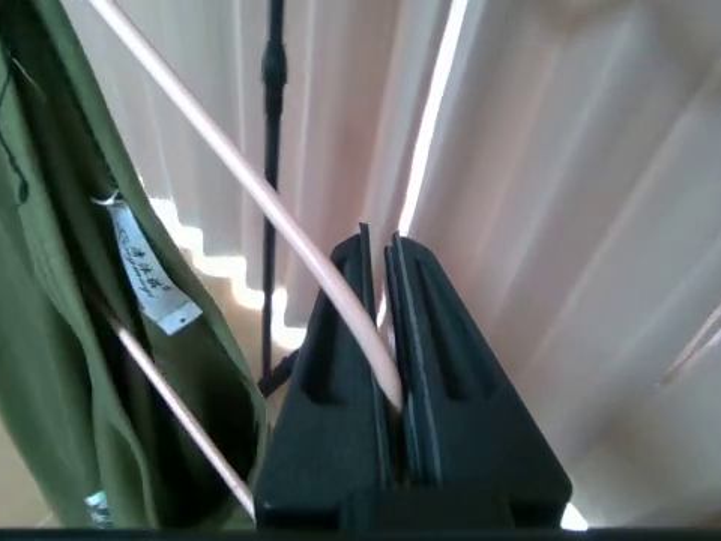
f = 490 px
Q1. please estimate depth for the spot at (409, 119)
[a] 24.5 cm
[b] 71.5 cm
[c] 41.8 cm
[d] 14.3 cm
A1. b

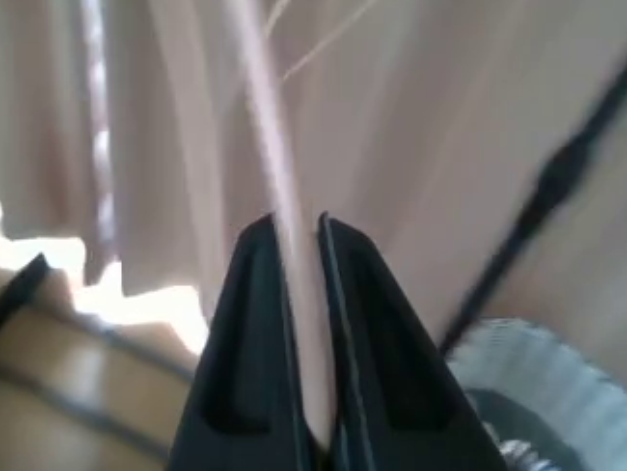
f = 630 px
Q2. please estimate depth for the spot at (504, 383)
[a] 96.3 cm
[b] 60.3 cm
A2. a

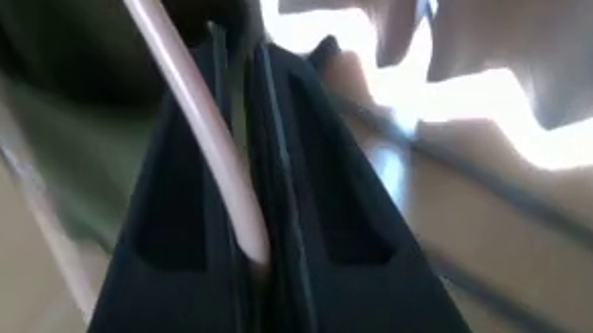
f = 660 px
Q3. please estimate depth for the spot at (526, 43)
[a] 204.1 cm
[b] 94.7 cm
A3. b

